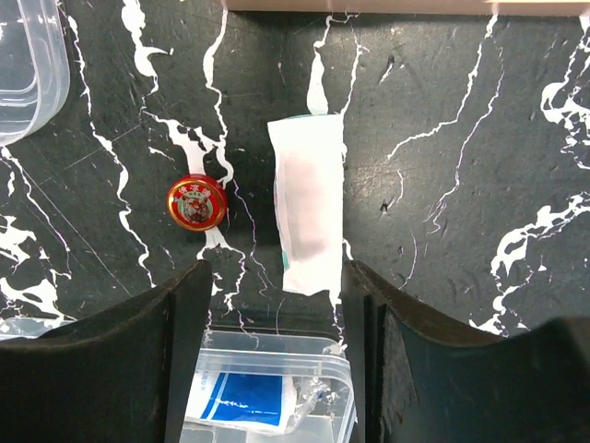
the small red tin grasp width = 26 mm
